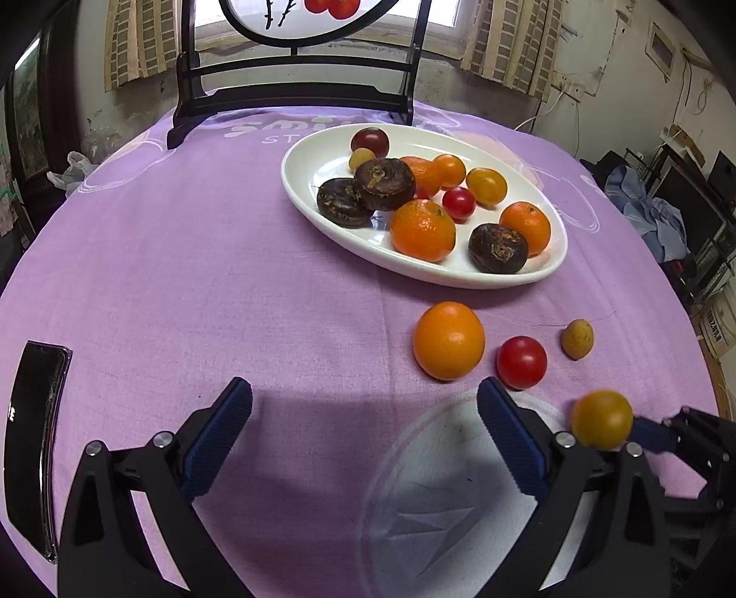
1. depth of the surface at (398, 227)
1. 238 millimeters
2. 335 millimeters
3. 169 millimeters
3.
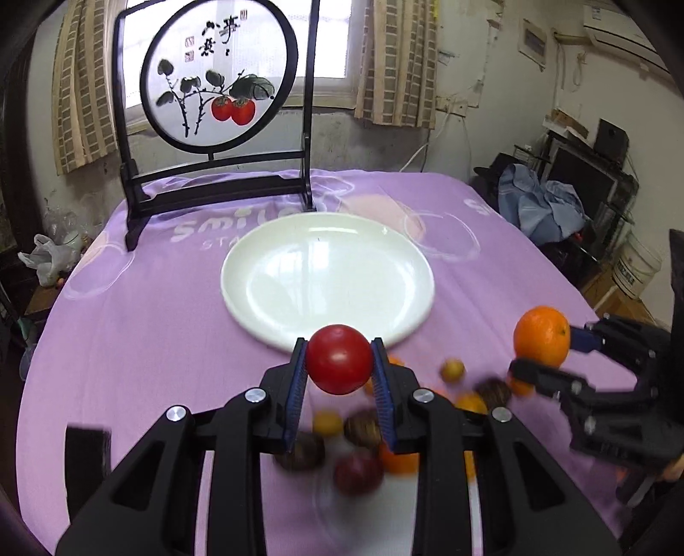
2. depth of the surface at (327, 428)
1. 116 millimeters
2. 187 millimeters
2.
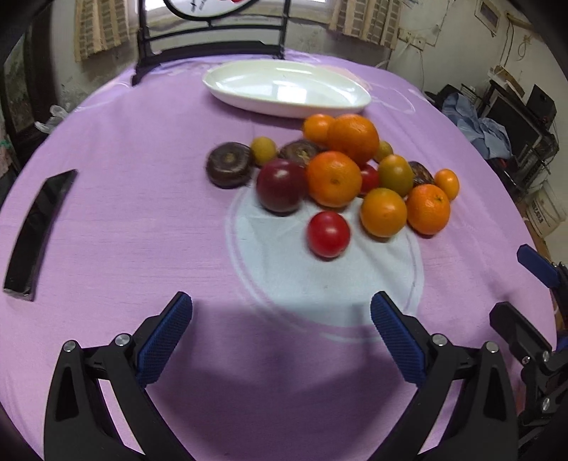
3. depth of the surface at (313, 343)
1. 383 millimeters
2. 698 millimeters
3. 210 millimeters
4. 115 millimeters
4.
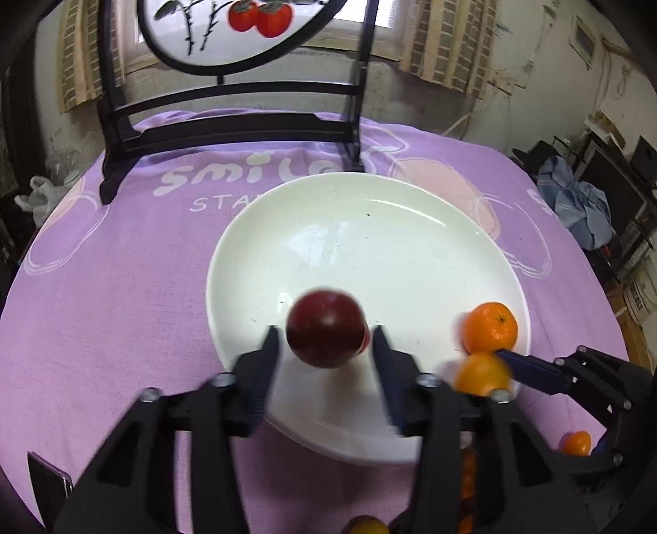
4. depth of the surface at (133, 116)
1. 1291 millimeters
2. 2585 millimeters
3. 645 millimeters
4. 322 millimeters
3.
